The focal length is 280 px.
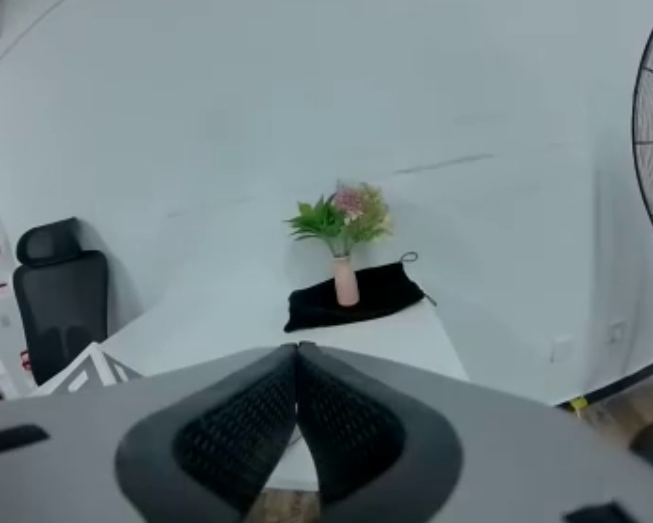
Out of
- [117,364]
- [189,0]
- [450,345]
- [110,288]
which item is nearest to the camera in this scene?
[117,364]

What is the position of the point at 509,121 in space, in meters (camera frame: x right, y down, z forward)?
(0.514, -0.362, 0.655)

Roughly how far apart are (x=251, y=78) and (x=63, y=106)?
0.835 metres

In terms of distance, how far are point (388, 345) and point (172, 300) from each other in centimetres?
75.5

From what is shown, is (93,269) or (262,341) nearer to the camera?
(262,341)

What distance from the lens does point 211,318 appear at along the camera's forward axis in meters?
0.770

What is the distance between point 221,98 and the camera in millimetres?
703

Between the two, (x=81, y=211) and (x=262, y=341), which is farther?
(x=81, y=211)

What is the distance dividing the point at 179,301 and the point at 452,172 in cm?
94.8

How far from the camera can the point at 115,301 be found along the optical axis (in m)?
0.972

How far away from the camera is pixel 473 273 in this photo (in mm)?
798

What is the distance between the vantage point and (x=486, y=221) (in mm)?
749

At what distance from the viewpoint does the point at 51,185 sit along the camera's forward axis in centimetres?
85.0

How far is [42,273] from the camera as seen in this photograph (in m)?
0.845

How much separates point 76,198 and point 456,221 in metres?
1.345

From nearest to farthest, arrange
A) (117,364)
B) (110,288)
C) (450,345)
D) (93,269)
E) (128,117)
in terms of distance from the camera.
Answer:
1. (117,364)
2. (450,345)
3. (128,117)
4. (93,269)
5. (110,288)

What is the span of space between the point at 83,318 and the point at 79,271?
0.181 meters

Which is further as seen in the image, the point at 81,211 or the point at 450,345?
the point at 81,211

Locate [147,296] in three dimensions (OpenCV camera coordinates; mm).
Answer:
(-647, 149, 941)

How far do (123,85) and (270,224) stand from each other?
715mm

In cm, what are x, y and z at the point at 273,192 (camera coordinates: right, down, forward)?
(-15.0, -19.3, 78.1)

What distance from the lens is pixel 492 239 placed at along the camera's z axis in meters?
0.763

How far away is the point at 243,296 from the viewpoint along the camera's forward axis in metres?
0.890
